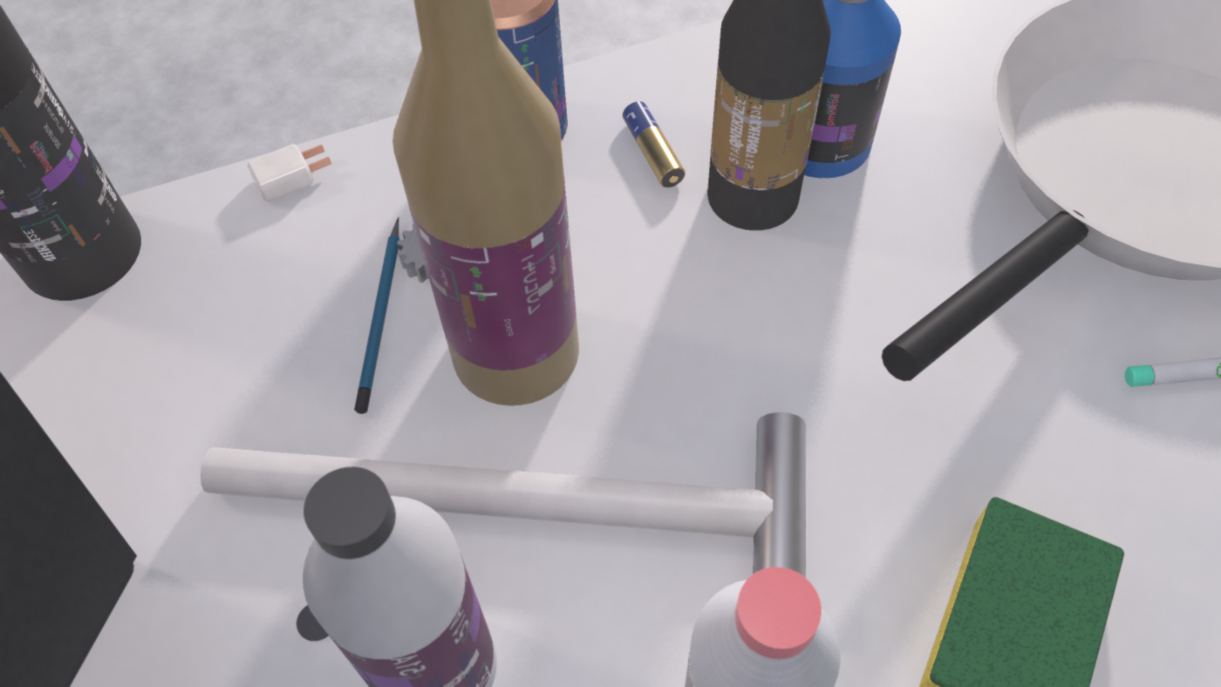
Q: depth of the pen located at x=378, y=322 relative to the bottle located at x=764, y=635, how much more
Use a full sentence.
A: Relative to the bottle located at x=764, y=635, the pen located at x=378, y=322 is further back by 27.1 cm.
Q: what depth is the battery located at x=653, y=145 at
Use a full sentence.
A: The battery located at x=653, y=145 appears at a camera distance of 71.2 cm.
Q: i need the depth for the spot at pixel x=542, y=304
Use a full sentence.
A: The camera sees the spot at pixel x=542, y=304 at a depth of 55.7 cm.
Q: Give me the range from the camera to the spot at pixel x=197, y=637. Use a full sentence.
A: From the lens, the spot at pixel x=197, y=637 is about 56.1 cm away.
